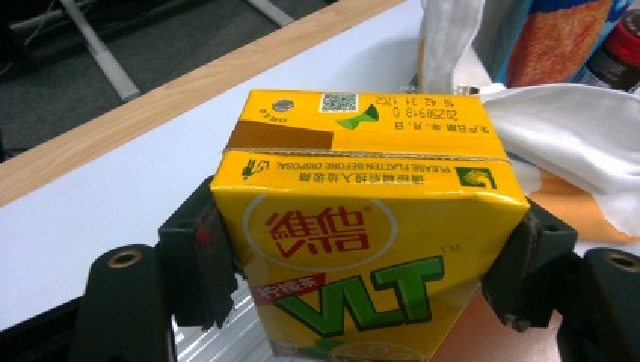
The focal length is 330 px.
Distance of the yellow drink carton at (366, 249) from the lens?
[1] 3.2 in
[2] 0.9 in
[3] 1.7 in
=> [1] 3.2 in
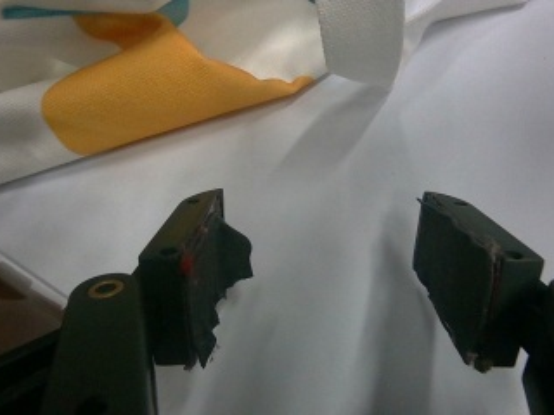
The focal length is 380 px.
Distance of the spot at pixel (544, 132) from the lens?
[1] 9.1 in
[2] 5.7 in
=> [2] 5.7 in
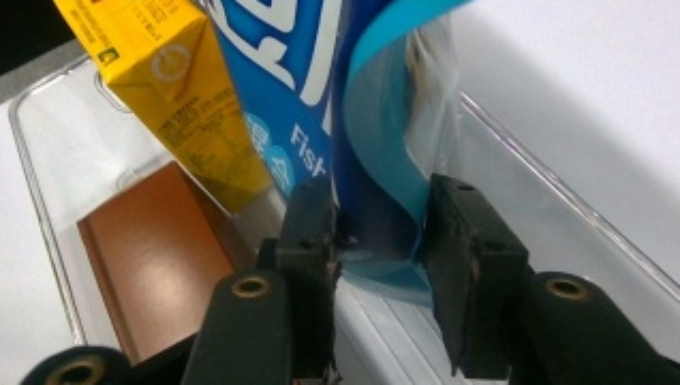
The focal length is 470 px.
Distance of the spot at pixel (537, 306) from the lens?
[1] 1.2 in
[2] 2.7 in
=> [2] 2.7 in
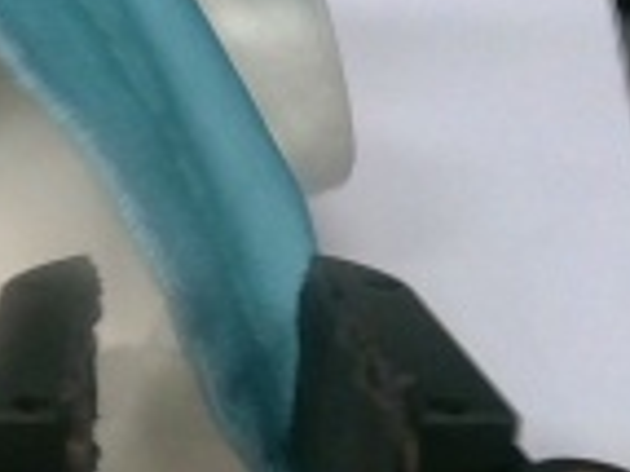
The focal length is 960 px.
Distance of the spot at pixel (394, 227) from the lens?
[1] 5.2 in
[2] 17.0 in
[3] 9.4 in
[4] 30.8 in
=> [3] 9.4 in
